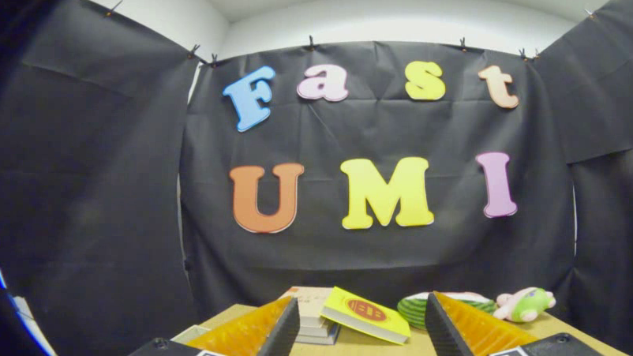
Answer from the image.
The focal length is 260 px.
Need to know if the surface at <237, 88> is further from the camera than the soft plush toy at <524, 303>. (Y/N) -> Y
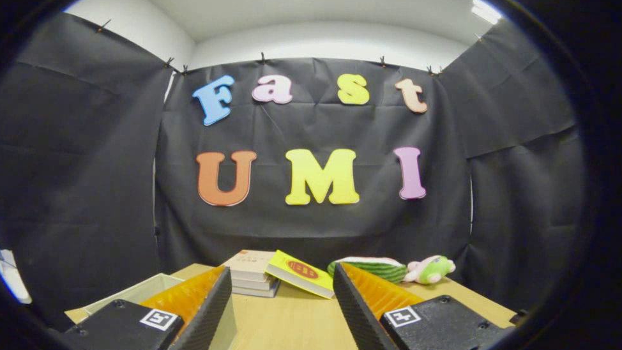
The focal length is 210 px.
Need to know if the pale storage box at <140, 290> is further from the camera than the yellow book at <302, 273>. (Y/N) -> N
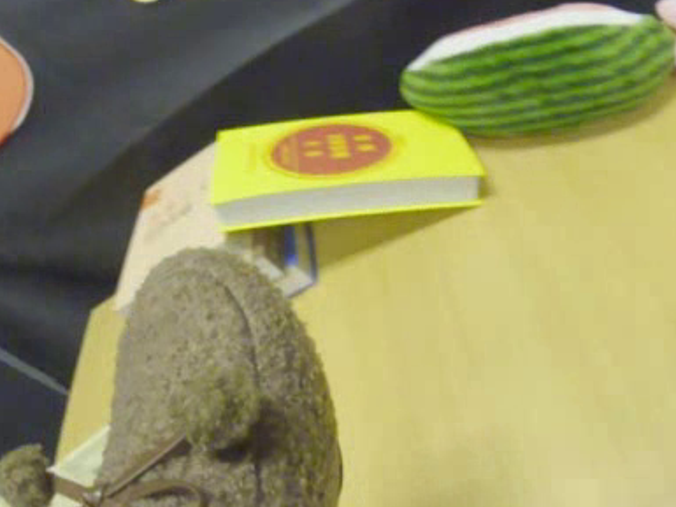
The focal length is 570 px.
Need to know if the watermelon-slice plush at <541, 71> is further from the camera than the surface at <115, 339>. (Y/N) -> N
